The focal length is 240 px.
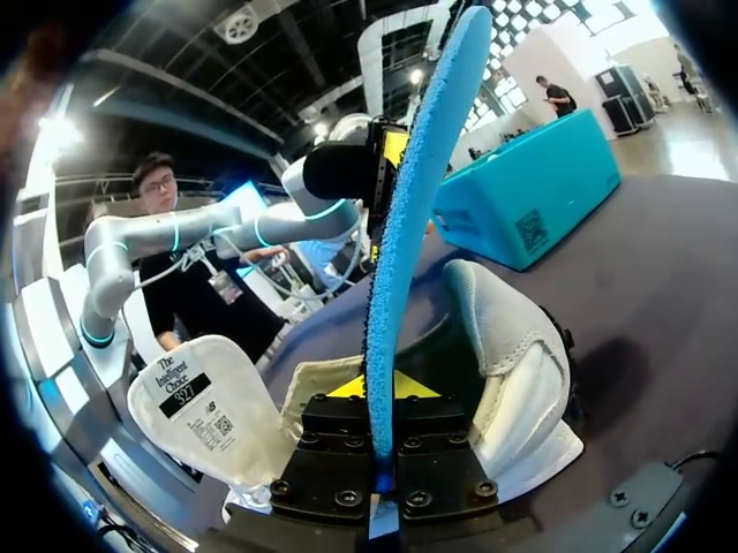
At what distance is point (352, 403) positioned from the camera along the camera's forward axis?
83mm

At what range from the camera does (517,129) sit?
5.26m

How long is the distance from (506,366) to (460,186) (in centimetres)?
27.3

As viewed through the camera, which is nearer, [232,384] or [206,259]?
[232,384]

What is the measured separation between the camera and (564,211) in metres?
0.25

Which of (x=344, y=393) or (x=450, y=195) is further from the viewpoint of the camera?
(x=450, y=195)

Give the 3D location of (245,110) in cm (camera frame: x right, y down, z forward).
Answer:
(-321.0, -396.5, 378.5)

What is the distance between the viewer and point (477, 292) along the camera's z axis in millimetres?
93

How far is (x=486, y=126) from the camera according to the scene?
5.88 metres

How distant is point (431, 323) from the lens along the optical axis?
0.32m

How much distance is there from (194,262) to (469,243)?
0.93m

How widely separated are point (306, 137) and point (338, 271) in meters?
5.49

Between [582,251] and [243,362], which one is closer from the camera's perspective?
[243,362]

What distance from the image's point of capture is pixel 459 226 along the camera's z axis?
0.41 meters

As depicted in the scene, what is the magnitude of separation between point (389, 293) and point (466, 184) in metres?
0.26

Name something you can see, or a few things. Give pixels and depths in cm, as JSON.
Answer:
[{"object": "insole", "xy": [413, 219], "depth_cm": 5.6}]

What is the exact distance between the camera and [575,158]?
0.23 m

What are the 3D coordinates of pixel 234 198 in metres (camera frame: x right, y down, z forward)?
(-1.222, -0.686, 1.608)
